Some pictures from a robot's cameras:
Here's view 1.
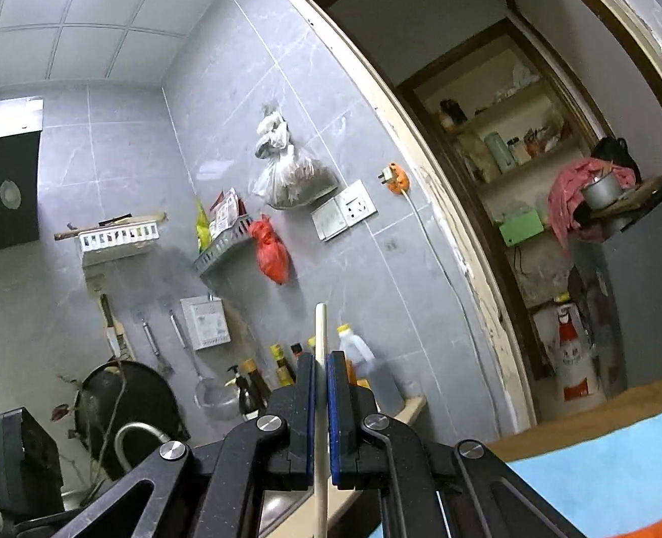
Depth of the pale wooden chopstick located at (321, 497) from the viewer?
8.8 cm
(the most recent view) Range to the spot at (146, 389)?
65.9 cm
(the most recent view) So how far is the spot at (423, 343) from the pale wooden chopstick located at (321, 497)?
65.7 cm
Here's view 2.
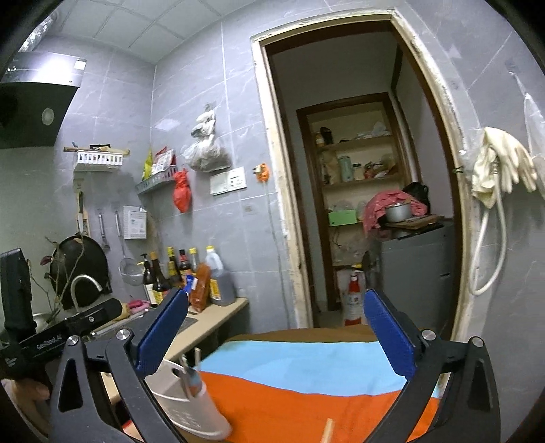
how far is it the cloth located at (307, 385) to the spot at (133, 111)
146.9 cm
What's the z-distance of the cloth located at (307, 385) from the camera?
32.8 cm
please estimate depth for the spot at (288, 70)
164.8 cm
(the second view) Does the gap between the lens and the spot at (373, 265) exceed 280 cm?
No
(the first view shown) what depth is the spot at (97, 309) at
69.1 cm
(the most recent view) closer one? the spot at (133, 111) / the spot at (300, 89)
The spot at (133, 111)
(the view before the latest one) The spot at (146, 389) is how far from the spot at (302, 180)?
66.4 cm
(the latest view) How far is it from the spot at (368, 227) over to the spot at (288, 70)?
170.6 cm
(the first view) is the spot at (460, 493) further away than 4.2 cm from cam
Yes
